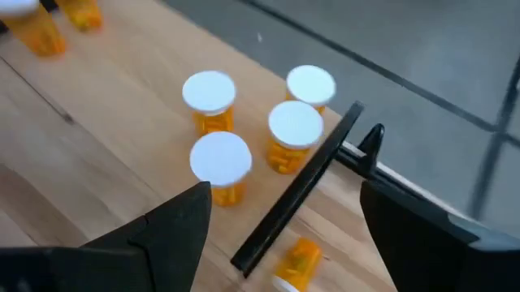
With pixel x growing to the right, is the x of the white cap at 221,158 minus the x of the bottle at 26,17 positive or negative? Positive.
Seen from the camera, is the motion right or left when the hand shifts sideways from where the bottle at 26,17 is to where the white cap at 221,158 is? Right.
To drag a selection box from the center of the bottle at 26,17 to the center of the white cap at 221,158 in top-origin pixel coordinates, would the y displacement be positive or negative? Positive.
